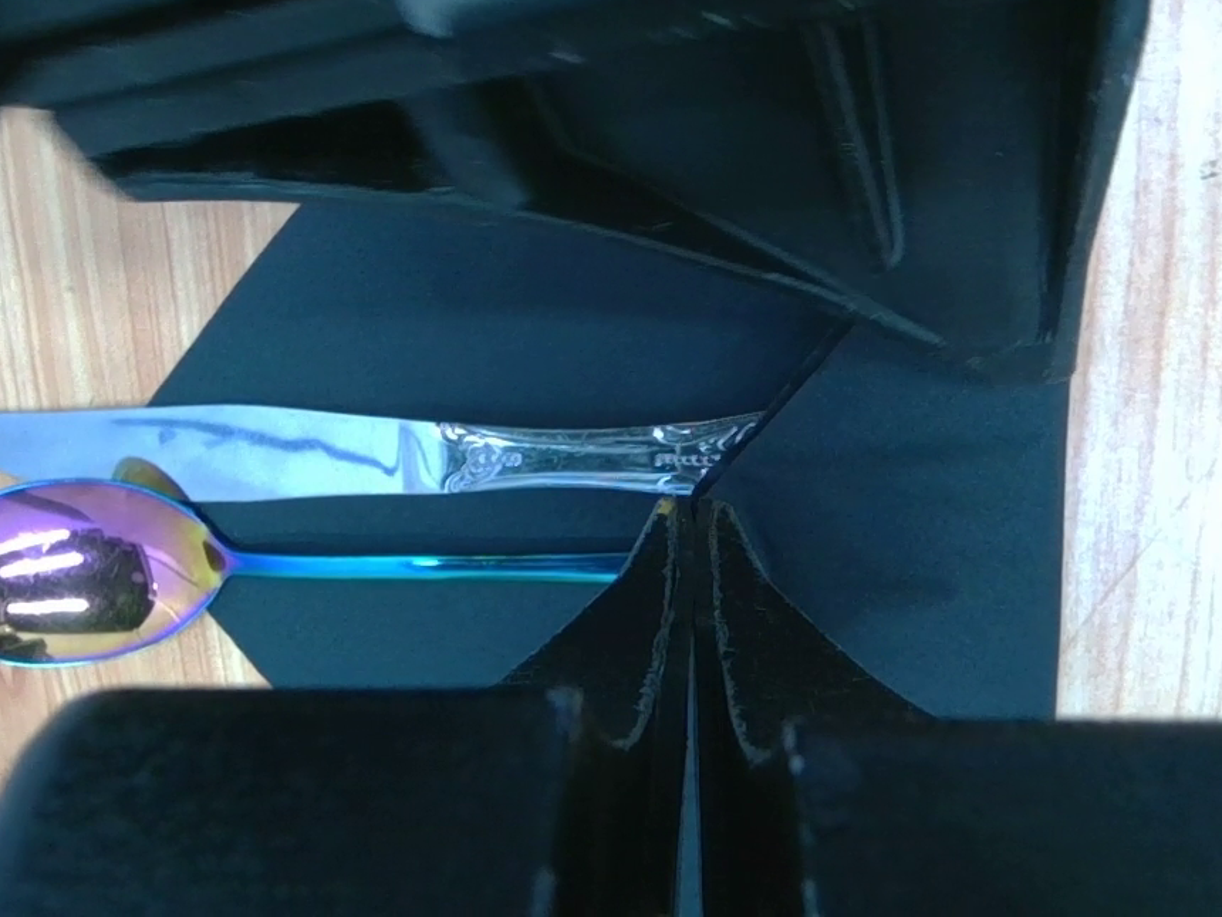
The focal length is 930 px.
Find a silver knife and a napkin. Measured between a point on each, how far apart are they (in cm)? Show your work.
Silver knife: pixel (355, 452), depth ≈ 18.1 cm
Napkin: pixel (483, 331), depth ≈ 17.3 cm
Difference in the image plane ≈ 3.5 cm
Depth difference = 18.1 − 17.3 = 0.8 cm
Straight-line distance = √(difference in the image plane² + depth difference²) = √(3.5² + 0.8²) = 3.6 cm
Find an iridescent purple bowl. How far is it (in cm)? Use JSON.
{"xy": [46, 572], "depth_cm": 17.6}
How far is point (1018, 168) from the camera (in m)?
0.095
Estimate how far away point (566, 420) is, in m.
0.172
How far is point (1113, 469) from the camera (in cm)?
15.5
